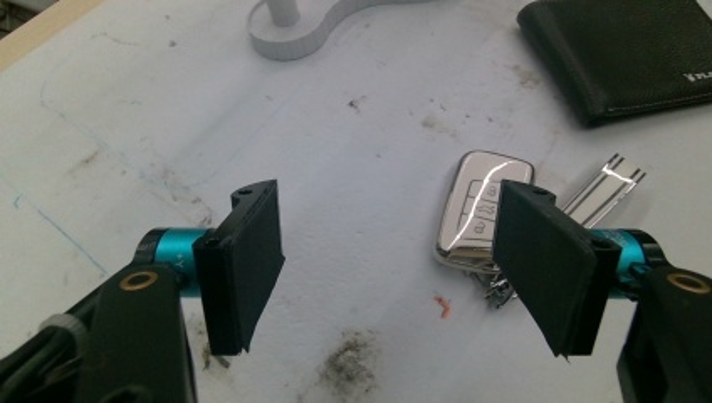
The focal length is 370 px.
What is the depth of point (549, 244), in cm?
8.3
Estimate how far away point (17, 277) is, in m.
0.200
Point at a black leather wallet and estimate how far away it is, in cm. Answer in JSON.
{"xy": [623, 49], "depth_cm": 22.1}
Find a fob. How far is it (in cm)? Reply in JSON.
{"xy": [464, 245], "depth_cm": 17.3}
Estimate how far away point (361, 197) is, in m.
0.207
